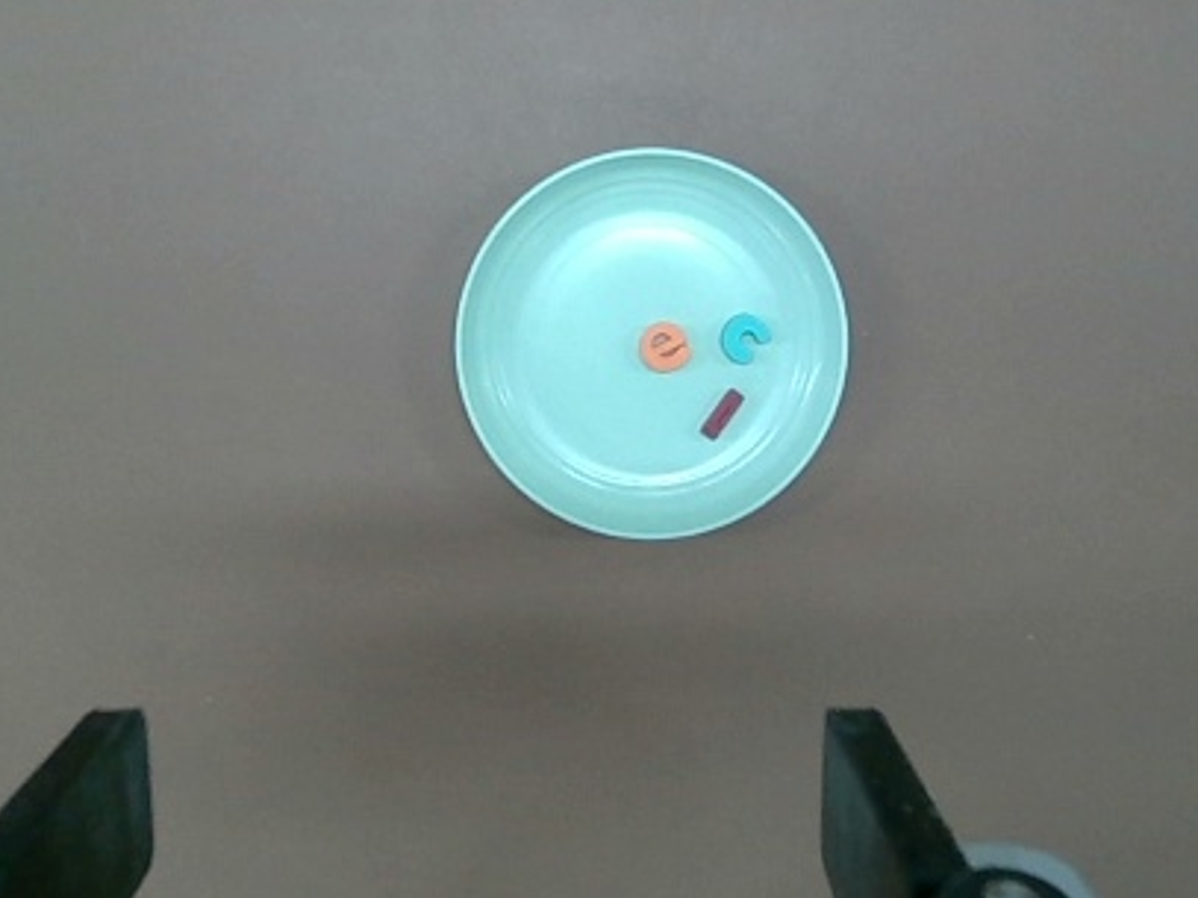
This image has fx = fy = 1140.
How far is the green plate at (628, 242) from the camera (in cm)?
58.0
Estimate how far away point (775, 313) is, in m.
0.592
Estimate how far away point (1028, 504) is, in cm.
60.4
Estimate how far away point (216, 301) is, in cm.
60.3
